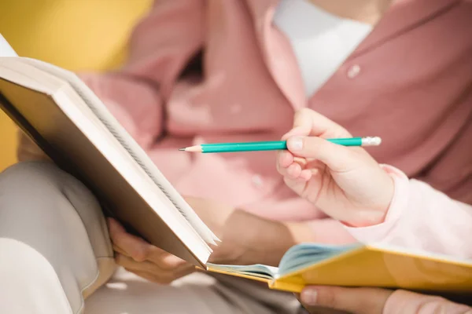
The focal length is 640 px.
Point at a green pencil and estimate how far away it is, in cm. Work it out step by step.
Location: (274, 144)
Edges: (179, 149), (381, 140)
Size in the image = √((381 - 179)² + (149 - 140)²) = 202 px
True size ≈ 17.5 cm
Distance = focal length · true size / size in the image = 640 · 17.5 / 202 = 55.4 cm
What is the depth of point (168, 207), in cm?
49.9
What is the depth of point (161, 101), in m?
0.81
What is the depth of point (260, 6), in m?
0.72
